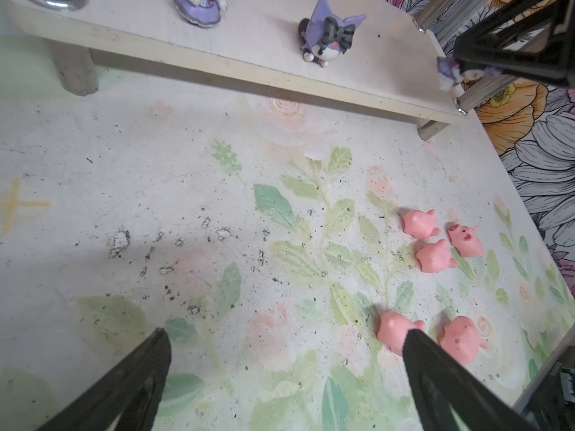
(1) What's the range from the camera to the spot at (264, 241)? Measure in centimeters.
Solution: ~21.3 centimeters
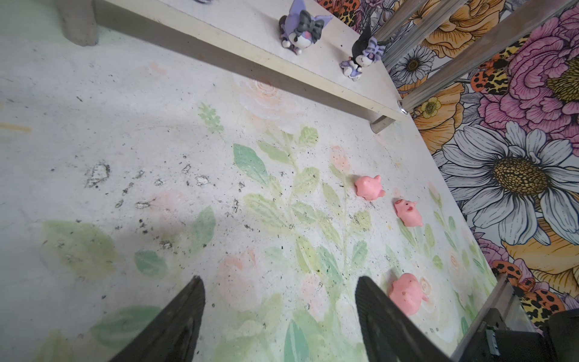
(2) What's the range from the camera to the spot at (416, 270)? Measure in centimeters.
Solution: ~31.6 centimeters
